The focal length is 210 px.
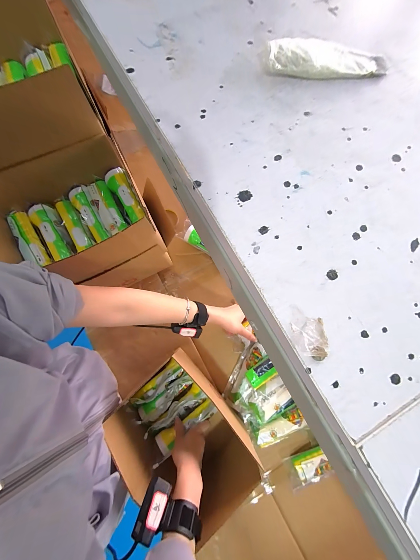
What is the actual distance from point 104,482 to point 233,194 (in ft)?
1.55

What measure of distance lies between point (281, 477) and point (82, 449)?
1.767 feet

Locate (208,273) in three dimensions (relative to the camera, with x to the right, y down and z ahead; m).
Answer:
(-0.004, -0.019, 0.644)

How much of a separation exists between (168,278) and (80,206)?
28.8cm

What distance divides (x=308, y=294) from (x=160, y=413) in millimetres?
533

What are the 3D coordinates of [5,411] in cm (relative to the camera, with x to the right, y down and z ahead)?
(-19.3, 12.4, 19.9)

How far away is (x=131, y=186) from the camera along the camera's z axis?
0.44 m

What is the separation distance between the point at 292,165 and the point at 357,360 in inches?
4.74

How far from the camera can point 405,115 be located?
14.9 centimetres

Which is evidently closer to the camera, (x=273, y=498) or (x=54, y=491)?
(x=54, y=491)

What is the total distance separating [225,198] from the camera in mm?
129

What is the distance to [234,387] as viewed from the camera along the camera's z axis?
0.57 meters

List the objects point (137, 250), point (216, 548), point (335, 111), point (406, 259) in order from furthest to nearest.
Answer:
point (216, 548) → point (137, 250) → point (335, 111) → point (406, 259)

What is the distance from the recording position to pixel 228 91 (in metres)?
0.15

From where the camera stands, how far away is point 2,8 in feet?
1.00

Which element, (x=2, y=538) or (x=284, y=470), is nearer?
(x=2, y=538)

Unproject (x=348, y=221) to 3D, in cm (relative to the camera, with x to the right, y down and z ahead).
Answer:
(8.4, -3.5, 12.8)

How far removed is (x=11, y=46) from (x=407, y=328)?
631 mm

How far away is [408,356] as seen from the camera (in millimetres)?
111

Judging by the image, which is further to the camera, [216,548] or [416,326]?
[216,548]

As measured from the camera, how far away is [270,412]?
50.1 cm

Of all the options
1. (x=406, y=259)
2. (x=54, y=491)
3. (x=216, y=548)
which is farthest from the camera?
(x=216, y=548)

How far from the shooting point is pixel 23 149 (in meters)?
0.33
